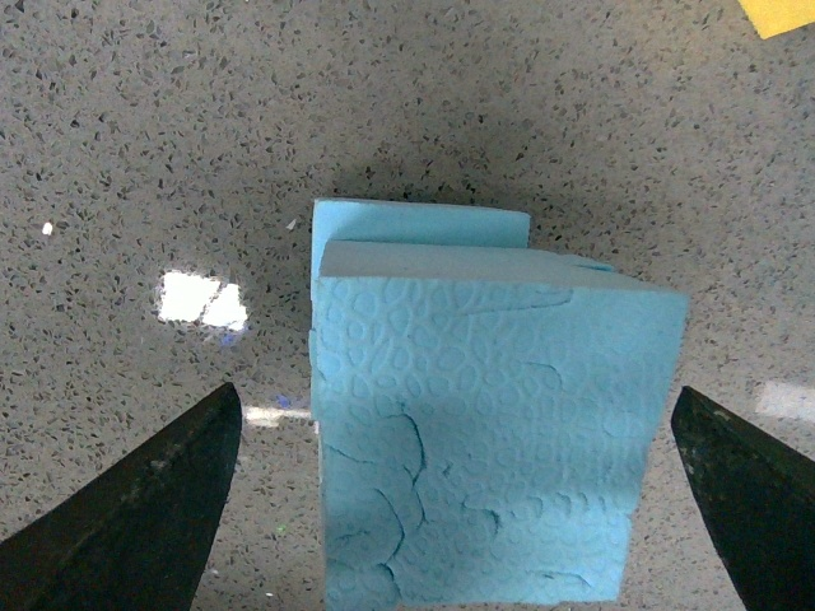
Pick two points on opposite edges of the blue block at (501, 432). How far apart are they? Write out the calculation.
Physical size ≈ 5.5 cm
Endpoints: (321, 425), (651, 438)
Size in the image = sqrt((651 - 321)^2 + (438 - 425)^2) = 330 px
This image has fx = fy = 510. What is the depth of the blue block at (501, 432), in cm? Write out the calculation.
Distance from the camera = focal length * physical size / size in the image = 510 * 5.5 / 330 = 8.5 cm
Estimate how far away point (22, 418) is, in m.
0.19
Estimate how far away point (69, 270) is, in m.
0.18
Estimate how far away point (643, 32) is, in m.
0.19
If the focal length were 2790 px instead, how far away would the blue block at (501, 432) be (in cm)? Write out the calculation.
Distance from the camera = focal length * physical size / size in the image = 2790 * 5.5 / 330 = 46.5 cm
